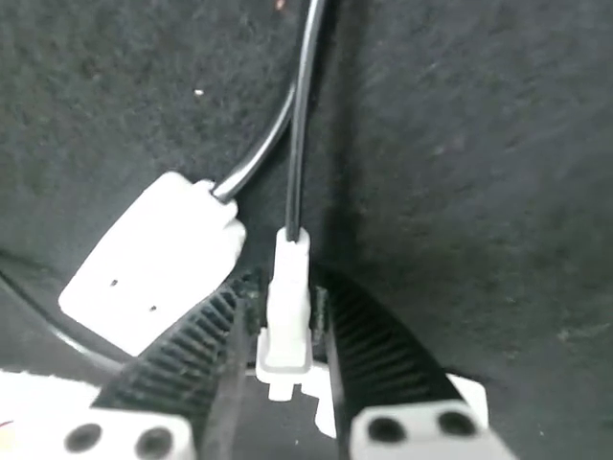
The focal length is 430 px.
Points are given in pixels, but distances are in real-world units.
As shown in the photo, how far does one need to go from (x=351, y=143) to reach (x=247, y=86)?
2.6cm

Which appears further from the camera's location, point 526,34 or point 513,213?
point 513,213

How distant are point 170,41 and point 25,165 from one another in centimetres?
5.8

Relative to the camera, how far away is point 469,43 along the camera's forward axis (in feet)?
0.269

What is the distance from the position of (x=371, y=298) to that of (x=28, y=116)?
0.318 feet

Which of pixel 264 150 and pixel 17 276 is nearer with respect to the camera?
pixel 264 150

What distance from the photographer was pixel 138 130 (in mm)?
105

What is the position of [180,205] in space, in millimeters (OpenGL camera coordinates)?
(-29, 4, -106)

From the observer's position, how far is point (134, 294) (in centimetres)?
11.4

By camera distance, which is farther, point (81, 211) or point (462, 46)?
point (81, 211)

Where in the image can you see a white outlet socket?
(153, 264)

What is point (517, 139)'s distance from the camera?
0.300 ft

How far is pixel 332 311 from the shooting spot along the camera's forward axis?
0.109m

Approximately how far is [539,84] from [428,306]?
0.212ft

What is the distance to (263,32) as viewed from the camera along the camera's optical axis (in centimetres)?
8.7

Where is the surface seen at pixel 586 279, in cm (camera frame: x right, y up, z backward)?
(7.1, -1.4, -10.9)

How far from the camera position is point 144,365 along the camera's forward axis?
9.1 cm

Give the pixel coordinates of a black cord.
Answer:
(298,125)

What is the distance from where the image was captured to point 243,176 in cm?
10.3
